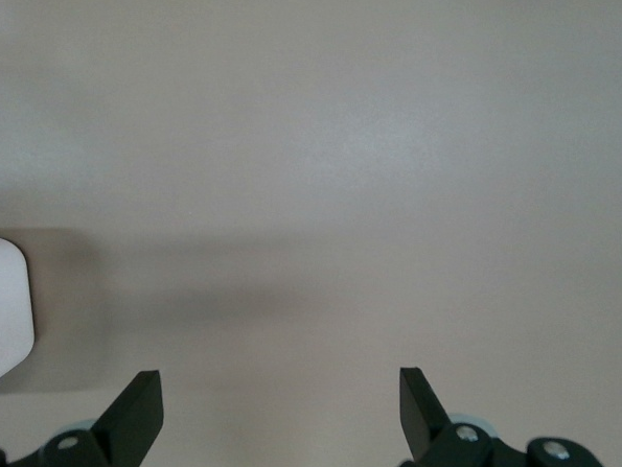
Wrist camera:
**Please compute the straight-line distance between the box near (x=1, y=311) and the spot at (x=548, y=193). Use centimetres.**
76.6 cm.

**Compute the depth of the box near (x=1, y=311) in camera coordinates. Use centimetres.**
52.2 cm.

**Find the depth of the spot at (x=29, y=234). Use centimetres.**
59.2 cm.

**How far back from the lens is the spot at (x=35, y=392)? Use centimetres.**
62.2 cm.

**The spot at (x=35, y=392) from the spot at (x=533, y=192), distance? Use centimetres.**
81.0 cm.

**Give me the range from the camera to the spot at (x=533, y=192). Use centimetres.**
58.0 cm.

**Checking: how far is the spot at (x=311, y=367) from the spot at (x=430, y=372)? Use centimetres.**
18.1 cm.

**Camera-to-spot at (x=430, y=372) range? Use centimetres.**
61.6 cm.

